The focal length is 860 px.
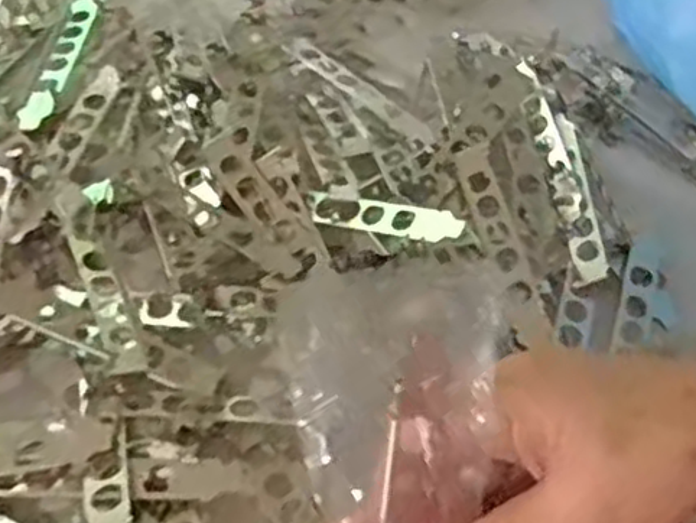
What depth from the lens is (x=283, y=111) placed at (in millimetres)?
523

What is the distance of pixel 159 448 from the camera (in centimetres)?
41.9

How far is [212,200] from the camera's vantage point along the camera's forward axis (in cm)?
48.1

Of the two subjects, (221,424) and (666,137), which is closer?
(221,424)

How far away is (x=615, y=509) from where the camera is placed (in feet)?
0.91

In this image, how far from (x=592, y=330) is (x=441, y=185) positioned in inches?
4.64

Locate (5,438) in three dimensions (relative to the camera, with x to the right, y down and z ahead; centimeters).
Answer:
(-14.9, 7.8, 43.2)

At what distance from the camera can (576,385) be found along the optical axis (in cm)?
28.6

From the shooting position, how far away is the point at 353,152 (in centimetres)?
49.2

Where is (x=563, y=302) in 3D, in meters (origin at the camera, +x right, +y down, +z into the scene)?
(0.113, 0.021, 0.439)

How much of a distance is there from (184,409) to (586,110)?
28.5 cm

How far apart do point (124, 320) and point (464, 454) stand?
215 millimetres

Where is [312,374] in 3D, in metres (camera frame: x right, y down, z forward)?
(-0.014, 0.054, 0.434)

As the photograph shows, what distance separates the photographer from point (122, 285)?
0.47 metres

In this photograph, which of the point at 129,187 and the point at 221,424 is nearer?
the point at 221,424

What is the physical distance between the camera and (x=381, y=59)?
0.56 metres

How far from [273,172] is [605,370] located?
9.95 inches

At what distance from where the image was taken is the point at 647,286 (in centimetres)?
45.1

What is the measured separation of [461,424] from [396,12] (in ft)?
1.18

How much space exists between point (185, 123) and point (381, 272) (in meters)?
0.15
